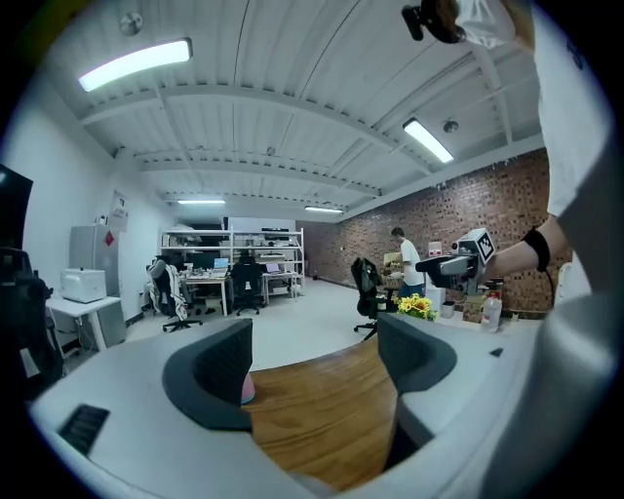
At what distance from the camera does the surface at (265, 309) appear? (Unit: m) 2.953m
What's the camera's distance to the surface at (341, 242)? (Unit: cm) 530.7cm
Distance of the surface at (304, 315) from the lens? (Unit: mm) 2687mm
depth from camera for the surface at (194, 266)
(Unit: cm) 276.9cm
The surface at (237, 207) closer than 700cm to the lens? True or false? true
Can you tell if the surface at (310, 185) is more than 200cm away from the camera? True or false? true
